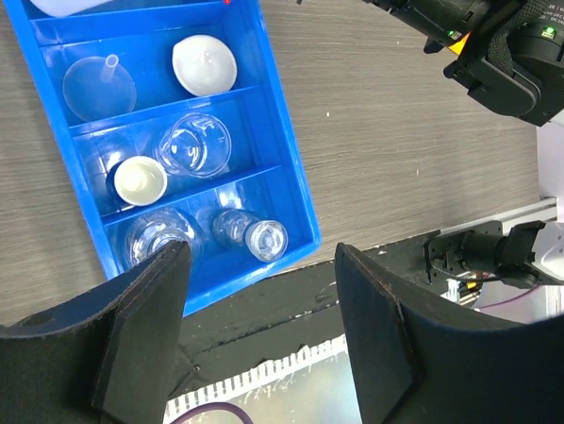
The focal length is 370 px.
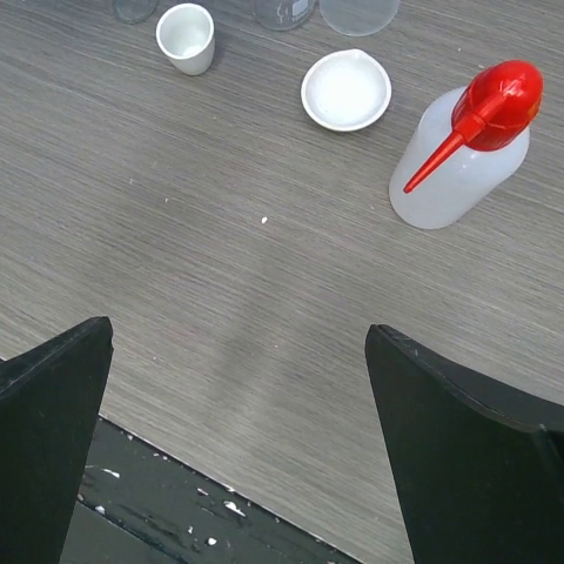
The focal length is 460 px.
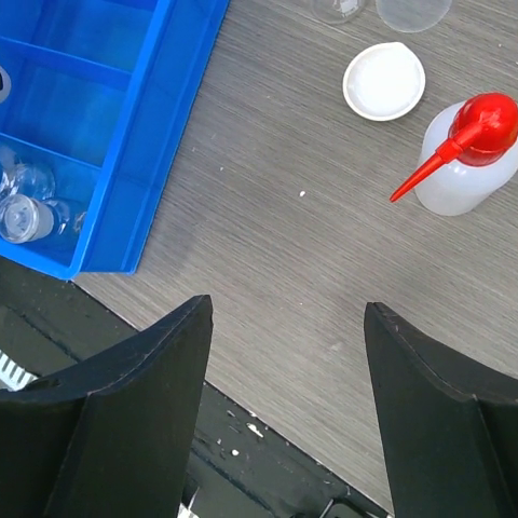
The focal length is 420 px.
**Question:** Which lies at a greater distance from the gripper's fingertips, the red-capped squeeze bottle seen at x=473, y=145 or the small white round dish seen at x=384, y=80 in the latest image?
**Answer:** the small white round dish

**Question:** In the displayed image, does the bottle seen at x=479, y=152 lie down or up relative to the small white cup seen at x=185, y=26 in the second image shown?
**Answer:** down

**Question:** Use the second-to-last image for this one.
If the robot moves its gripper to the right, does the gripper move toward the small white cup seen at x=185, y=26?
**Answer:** nope

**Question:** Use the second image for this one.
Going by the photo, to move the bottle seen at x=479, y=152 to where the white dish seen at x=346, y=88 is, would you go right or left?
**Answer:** left

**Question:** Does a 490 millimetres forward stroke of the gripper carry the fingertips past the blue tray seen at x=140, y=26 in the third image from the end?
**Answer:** yep

